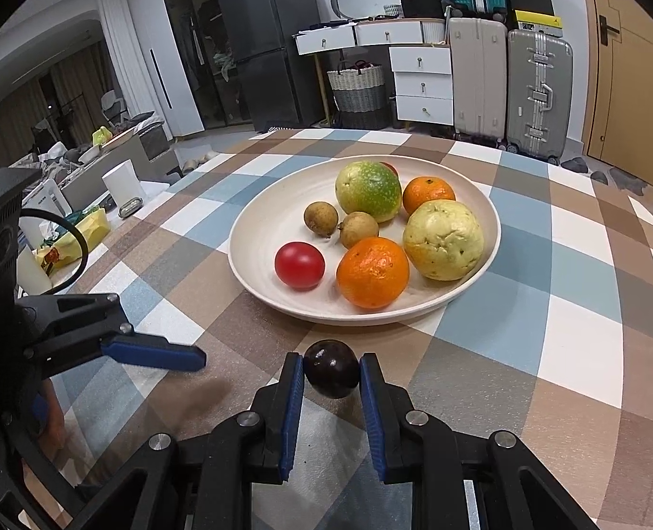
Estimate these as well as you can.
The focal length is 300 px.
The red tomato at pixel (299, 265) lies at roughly 175 mm from the camera.
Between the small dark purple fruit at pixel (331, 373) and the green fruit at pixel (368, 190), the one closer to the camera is the small dark purple fruit.
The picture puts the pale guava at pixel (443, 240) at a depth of 145 mm.
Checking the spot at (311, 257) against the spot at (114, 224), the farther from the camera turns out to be the spot at (114, 224).
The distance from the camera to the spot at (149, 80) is 2446 mm.
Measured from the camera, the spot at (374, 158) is 275 mm away.
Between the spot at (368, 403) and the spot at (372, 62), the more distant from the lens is the spot at (372, 62).
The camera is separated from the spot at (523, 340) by 137 mm.
